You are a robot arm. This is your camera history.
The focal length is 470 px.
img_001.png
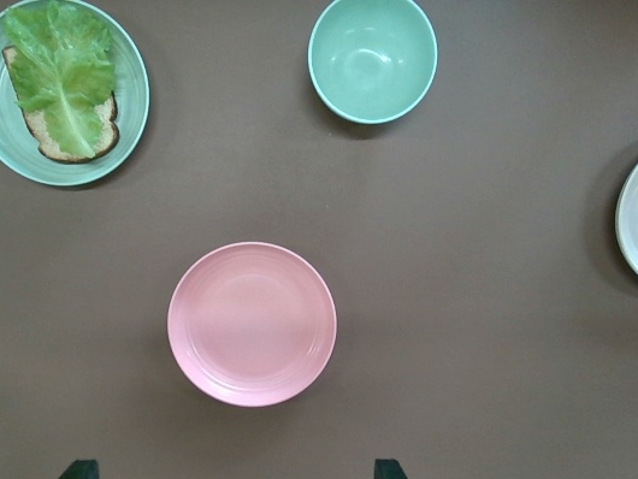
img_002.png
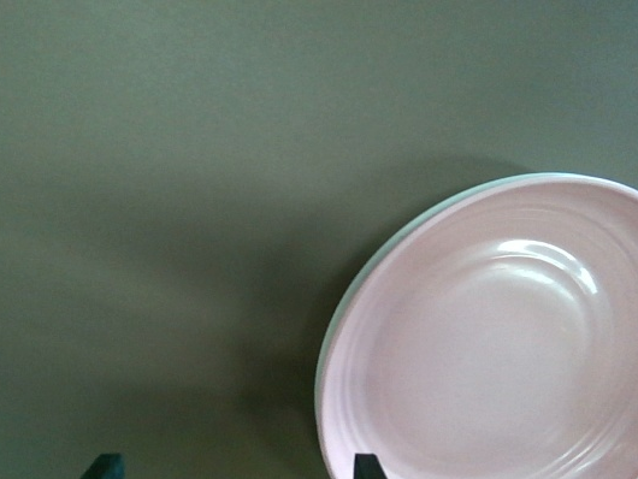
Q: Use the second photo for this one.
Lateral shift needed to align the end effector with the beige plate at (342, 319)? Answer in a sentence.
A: The side offset from the fingertips to the beige plate at (342, 319) works out to 4.5 centimetres to the right.
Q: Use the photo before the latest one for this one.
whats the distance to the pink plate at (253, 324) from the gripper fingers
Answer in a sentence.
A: From the fingertips, the distance to the pink plate at (253, 324) comes to 40.6 centimetres.
